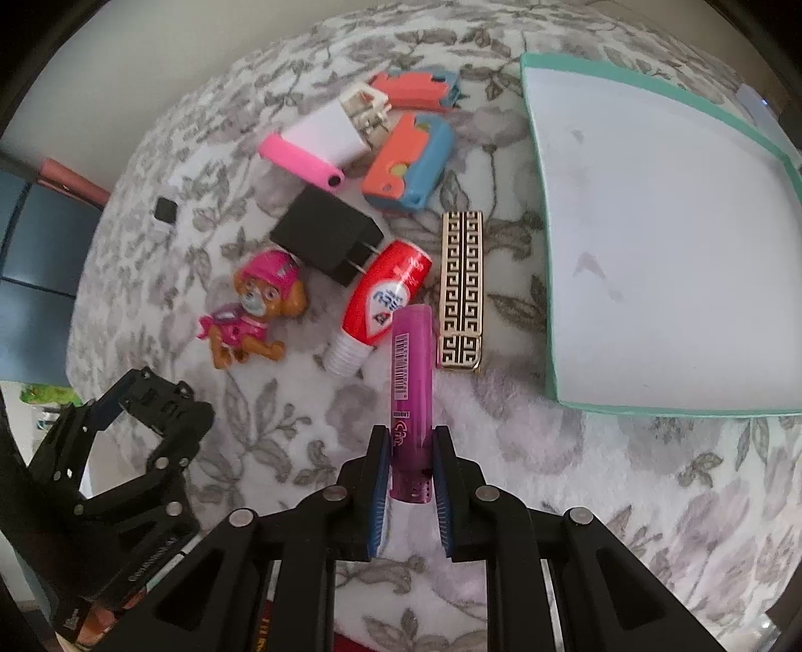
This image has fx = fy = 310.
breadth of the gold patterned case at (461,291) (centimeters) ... 1.9
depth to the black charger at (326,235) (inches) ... 5.8
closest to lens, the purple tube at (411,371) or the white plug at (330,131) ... purple tube
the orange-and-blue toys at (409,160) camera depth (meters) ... 0.148
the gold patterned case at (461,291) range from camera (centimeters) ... 13.8
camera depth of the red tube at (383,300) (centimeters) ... 14.1
